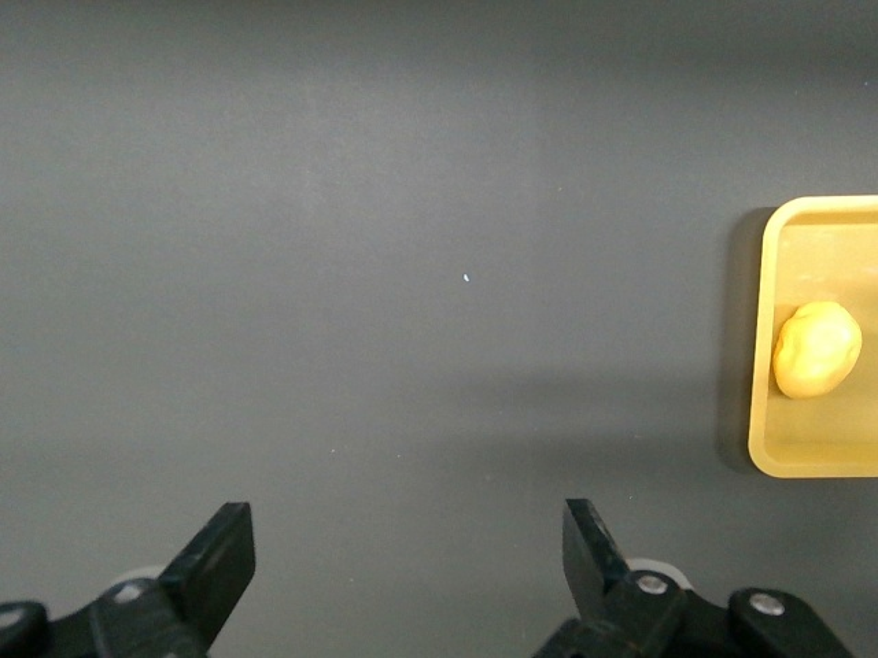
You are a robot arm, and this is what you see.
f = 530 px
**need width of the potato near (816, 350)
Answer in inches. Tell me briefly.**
The estimated width of the potato near (816, 350) is 3.4 inches.

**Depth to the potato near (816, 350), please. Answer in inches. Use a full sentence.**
From where the picture was taken, the potato near (816, 350) is about 18.2 inches away.

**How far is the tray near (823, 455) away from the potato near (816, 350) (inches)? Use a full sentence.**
In the real scene, the tray near (823, 455) and the potato near (816, 350) are separated by 5.1 inches, point to point.

